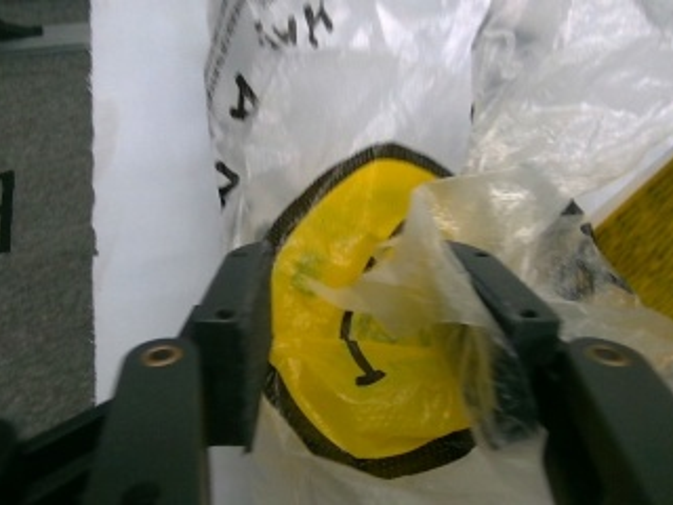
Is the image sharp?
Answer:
No, the image is somewhat soft and grainy.
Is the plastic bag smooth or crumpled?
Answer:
The plastic bag is crumpled.
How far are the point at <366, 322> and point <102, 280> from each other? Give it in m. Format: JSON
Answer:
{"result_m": 0.088}
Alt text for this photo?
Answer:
Two black gripper fingers reach around a crumpled plastic bag printed with a yellow smiley face.
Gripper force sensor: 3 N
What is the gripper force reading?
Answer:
The gripper force sensor reads 3 N.
